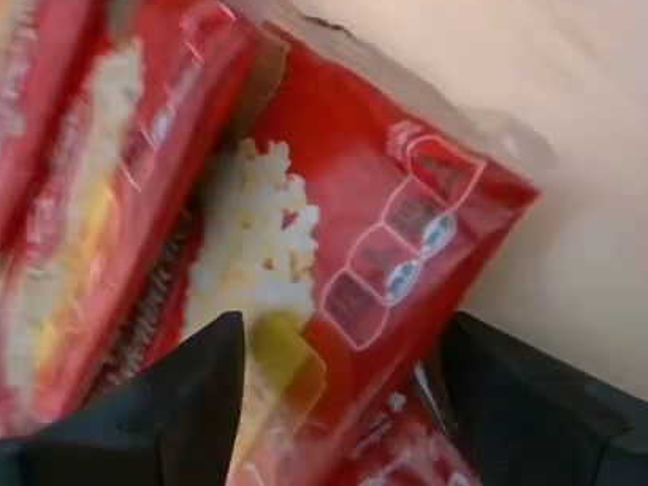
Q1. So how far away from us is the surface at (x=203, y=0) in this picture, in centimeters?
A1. 12 cm

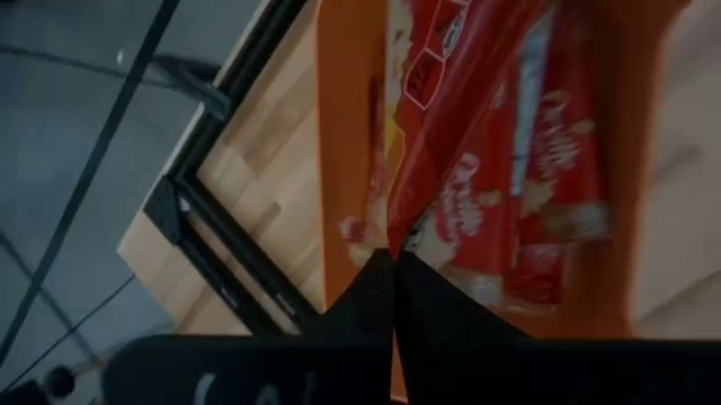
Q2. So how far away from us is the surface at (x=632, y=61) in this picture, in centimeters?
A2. 22 cm

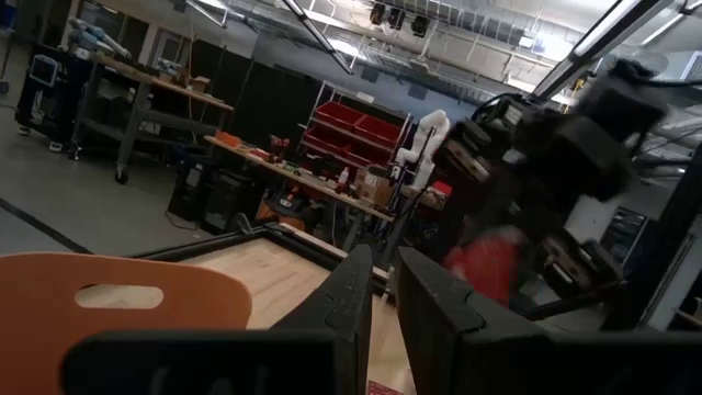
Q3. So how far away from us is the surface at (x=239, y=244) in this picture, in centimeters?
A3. 73 cm

